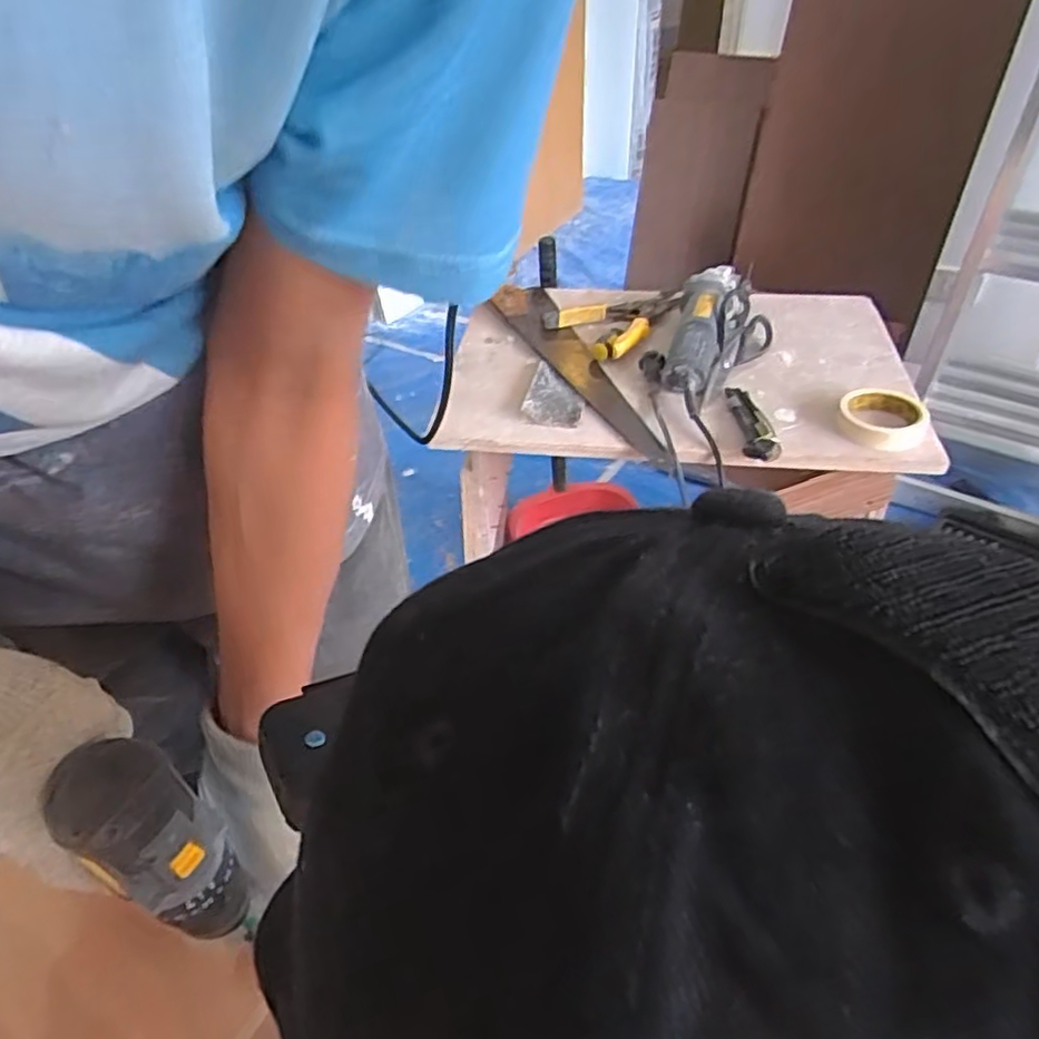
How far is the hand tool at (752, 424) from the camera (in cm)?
87.2
